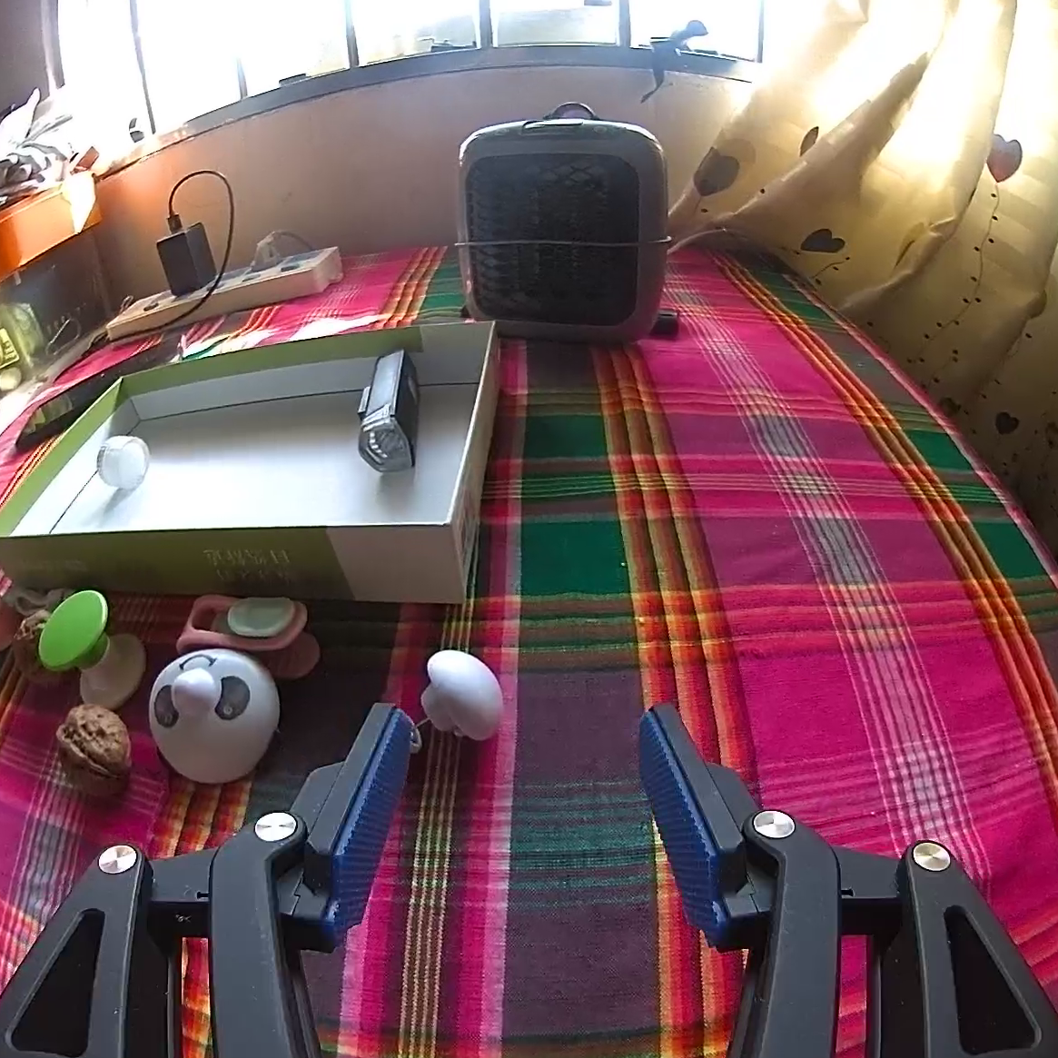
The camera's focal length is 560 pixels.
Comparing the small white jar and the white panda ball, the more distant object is the small white jar.
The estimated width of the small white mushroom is 20 millimetres.
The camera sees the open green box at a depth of 173 millimetres.
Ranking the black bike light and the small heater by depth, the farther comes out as the small heater.
